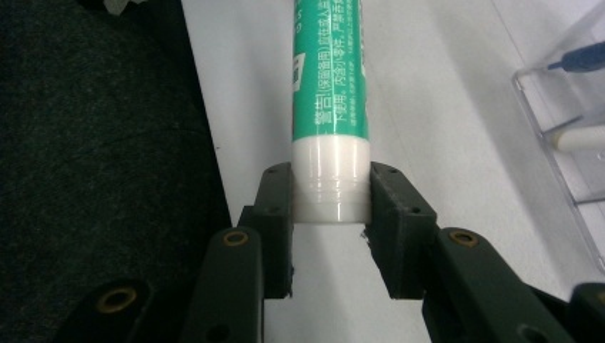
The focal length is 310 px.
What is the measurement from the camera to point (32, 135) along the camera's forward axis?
0.615ft

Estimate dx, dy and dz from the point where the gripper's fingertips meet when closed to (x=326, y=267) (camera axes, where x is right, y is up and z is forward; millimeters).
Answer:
(5, -47, 60)

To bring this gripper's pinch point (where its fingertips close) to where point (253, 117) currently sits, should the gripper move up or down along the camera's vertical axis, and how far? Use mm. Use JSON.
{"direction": "up", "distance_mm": 40}

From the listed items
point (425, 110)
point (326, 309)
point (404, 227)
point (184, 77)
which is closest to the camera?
point (404, 227)

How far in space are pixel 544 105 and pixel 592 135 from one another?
0.041 m

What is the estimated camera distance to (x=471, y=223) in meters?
0.174

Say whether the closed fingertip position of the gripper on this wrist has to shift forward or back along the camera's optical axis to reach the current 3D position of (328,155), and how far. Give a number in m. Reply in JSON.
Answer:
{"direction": "back", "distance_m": 0.036}

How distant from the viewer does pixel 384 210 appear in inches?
2.93

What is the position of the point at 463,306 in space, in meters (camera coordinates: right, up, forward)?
(0.028, -0.023, 0.053)

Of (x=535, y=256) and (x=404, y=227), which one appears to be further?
(x=535, y=256)

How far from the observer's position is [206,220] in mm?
192

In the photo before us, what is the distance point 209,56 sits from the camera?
204 millimetres

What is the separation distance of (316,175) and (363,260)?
0.112 m

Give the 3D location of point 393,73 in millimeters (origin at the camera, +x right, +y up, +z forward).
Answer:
(58, 61, 195)

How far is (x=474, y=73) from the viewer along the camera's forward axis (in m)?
0.193

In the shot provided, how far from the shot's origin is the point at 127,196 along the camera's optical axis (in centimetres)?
17.5

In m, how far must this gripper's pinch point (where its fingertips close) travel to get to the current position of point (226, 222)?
0.095

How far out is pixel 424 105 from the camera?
19.0 cm

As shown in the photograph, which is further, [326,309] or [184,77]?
[184,77]

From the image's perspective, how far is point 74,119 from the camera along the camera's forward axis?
18.7 cm

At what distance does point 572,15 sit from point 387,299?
0.216 meters

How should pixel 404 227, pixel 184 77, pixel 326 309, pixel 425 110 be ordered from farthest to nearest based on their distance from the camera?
pixel 184 77, pixel 425 110, pixel 326 309, pixel 404 227

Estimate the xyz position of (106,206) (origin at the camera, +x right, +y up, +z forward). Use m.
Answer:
(-0.111, -0.020, 0.174)

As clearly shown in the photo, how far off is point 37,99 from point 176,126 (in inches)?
3.39

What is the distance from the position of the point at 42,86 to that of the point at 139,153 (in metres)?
0.080

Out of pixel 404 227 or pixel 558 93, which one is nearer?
pixel 404 227

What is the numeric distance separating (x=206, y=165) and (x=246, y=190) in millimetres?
34
